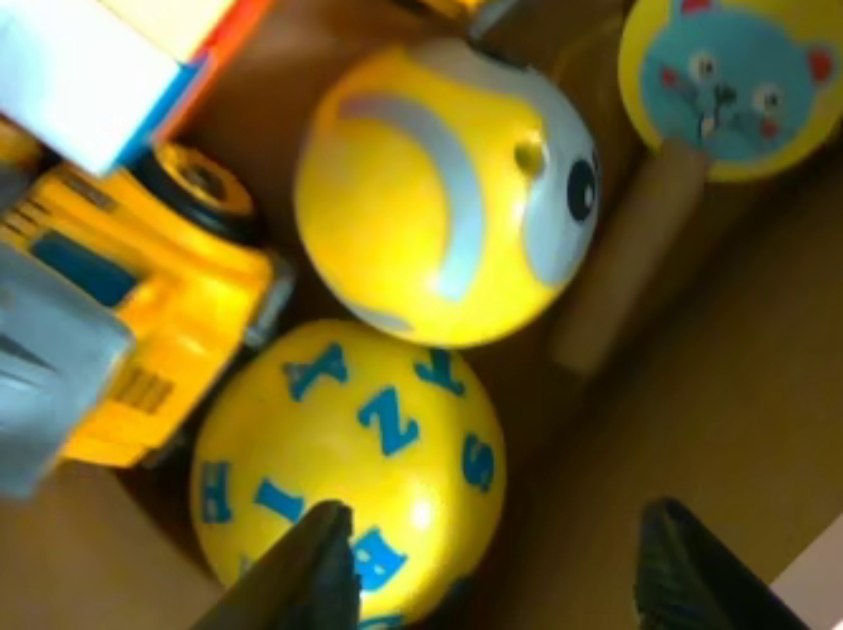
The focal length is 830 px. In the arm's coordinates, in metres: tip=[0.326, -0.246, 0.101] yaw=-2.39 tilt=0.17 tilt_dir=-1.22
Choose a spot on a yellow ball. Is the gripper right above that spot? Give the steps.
Yellow ball: pixel (353, 423)
Where the gripper would land: (477, 343)
Gap right in the picture ≈ -0.023 m
Gap up in the picture ≈ -0.014 m
Picture right, in the arm's axes = (cos(yaw), sin(yaw)) = (cos(-2.39), sin(-2.39)) = (-0.731, -0.683)
Picture up, in the arm's axes = (-sin(yaw), cos(yaw)) = (0.683, -0.731)
Move = gap right * picture right + gap up * picture up = -0.023 * (-0.731, -0.683) + (-0.014) * (0.683, -0.731) = (0.007, 0.026) m
Goal = tip + move = (0.326, -0.246) + (0.007, 0.026) = (0.333, -0.220) m
Length of the move = sqrt(0.007^2 + 0.026^2) = 0.027 m
Lined up (within 0.02 m)? 0.027 >= 0.02, so no
